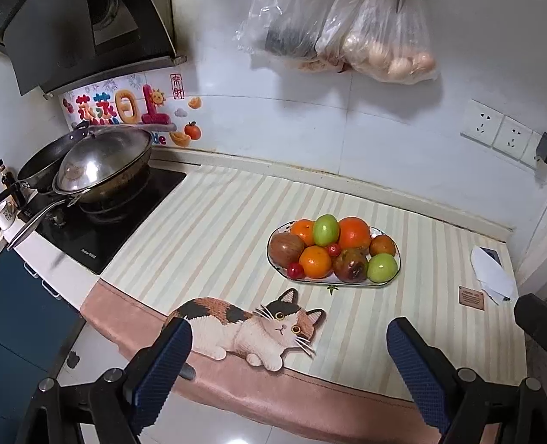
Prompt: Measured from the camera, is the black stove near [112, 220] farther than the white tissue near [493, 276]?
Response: yep

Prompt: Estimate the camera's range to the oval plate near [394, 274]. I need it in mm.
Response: 449 millimeters

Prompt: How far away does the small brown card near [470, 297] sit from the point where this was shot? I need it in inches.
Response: 17.4 inches

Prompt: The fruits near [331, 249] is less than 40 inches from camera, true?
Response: yep

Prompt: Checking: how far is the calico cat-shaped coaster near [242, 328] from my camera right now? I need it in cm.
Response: 43.1 centimeters

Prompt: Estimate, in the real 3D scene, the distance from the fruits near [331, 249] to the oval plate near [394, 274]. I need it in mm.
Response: 130 millimeters

